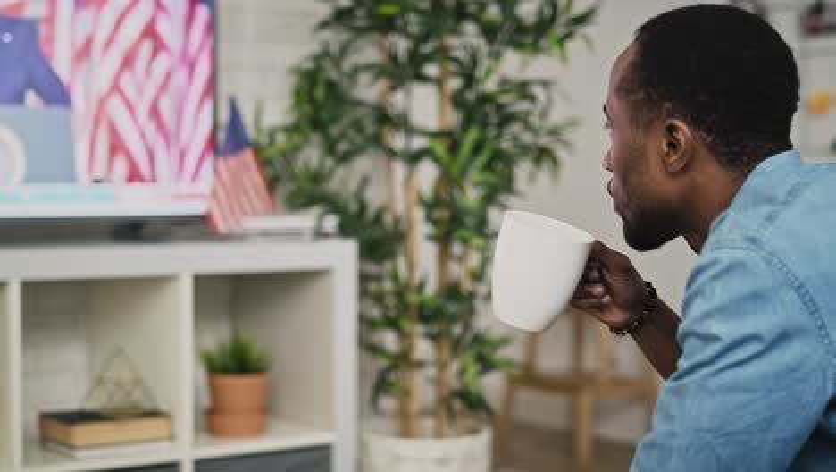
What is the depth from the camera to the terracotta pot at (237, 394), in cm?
289.3
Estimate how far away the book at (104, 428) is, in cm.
266.2
